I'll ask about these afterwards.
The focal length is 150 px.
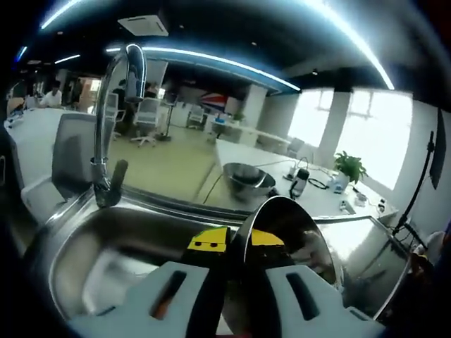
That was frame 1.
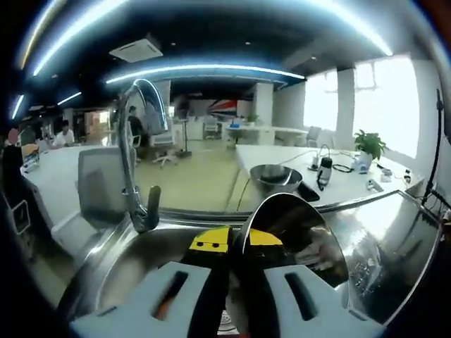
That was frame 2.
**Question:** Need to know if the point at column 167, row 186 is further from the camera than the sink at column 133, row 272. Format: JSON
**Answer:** {"value": true}

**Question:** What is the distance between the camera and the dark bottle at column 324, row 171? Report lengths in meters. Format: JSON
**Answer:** {"value_m": 0.61}

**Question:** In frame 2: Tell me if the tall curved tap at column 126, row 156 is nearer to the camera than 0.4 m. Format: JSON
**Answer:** {"value": true}

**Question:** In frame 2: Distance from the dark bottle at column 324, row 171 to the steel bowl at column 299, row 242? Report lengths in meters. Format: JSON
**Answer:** {"value_m": 0.58}

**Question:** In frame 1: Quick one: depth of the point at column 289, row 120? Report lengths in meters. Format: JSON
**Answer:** {"value_m": 4.96}

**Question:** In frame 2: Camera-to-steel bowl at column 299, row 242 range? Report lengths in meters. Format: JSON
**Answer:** {"value_m": 0.16}

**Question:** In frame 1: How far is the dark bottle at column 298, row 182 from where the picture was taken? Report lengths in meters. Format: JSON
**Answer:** {"value_m": 0.66}

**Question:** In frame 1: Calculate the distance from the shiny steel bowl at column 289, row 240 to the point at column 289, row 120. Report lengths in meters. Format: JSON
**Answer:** {"value_m": 5.45}

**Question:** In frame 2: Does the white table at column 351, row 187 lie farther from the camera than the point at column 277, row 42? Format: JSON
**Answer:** {"value": false}

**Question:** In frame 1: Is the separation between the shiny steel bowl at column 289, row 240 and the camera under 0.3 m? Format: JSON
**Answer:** {"value": true}

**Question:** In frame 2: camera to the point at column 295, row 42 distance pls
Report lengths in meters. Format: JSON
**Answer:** {"value_m": 2.15}

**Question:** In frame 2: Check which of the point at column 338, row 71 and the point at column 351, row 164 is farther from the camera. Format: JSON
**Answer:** {"value": "point at column 338, row 71"}

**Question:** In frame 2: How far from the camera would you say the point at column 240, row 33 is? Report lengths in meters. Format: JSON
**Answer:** {"value_m": 2.07}

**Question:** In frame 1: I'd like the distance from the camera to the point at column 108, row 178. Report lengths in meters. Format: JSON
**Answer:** {"value_m": 0.23}

